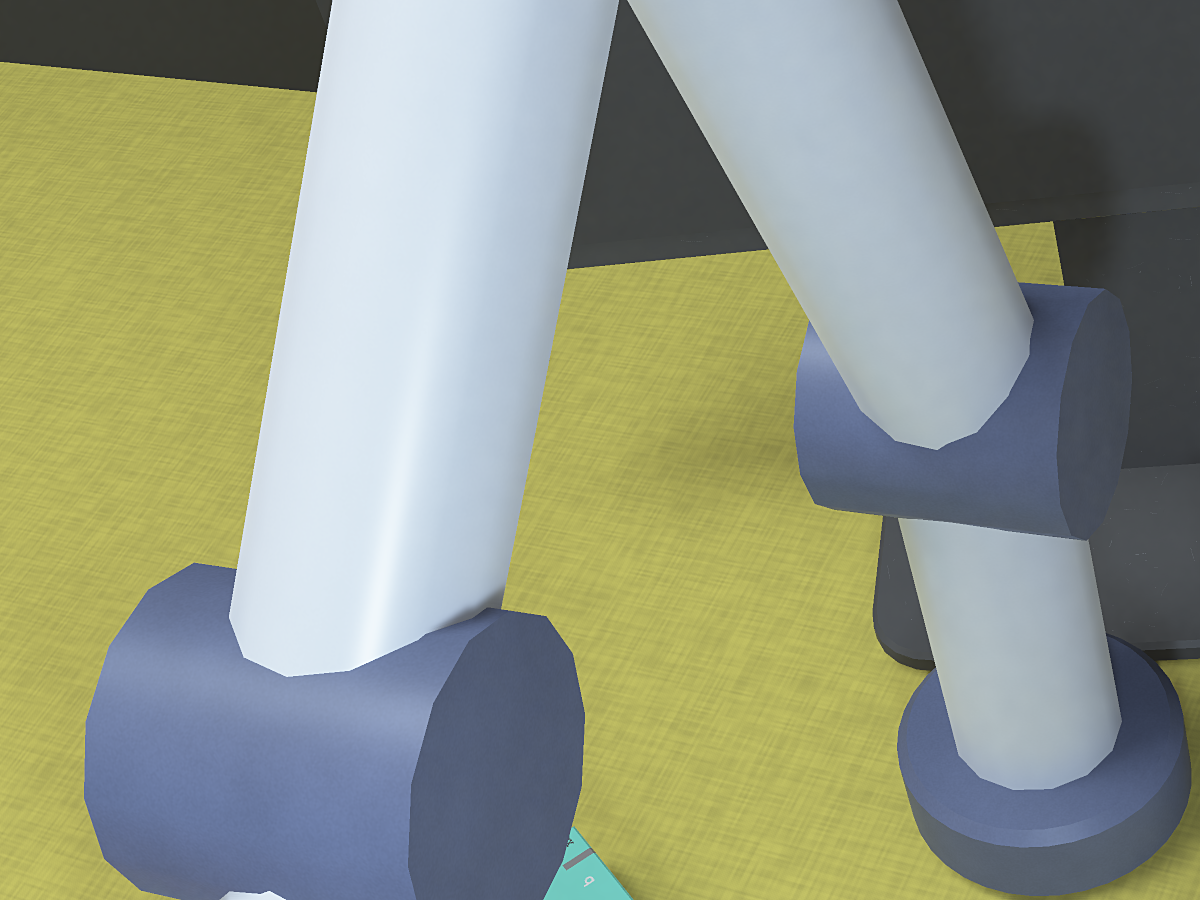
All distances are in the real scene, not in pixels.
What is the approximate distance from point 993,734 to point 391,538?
14.45 inches

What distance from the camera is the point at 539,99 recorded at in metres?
0.484

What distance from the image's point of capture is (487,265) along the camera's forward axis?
1.601ft

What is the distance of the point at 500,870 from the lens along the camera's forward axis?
523mm

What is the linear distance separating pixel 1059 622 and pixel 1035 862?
0.306ft

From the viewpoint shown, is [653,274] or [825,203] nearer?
[825,203]

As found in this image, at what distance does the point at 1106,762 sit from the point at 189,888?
39.3 cm

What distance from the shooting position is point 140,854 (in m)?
0.527

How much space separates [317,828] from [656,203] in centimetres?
43.1

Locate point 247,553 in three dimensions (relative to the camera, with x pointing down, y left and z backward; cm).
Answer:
(2.1, 7.3, -51.7)

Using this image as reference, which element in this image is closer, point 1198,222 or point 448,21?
point 448,21

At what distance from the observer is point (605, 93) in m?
0.859

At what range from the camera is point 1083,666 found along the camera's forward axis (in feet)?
2.623

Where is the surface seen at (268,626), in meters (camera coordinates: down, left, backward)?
(0.036, 0.067, -0.509)

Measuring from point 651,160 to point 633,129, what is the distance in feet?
0.047

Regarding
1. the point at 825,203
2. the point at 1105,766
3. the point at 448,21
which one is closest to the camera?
the point at 448,21

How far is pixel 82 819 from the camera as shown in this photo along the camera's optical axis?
3.223 feet

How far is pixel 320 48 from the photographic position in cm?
129.3

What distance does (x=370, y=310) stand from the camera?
19.26 inches

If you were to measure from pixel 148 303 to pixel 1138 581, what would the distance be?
0.531 metres

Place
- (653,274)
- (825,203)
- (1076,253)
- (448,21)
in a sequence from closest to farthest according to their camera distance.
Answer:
(448,21), (825,203), (1076,253), (653,274)

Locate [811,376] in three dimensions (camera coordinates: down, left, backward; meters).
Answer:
(-0.022, -0.062, -0.733)
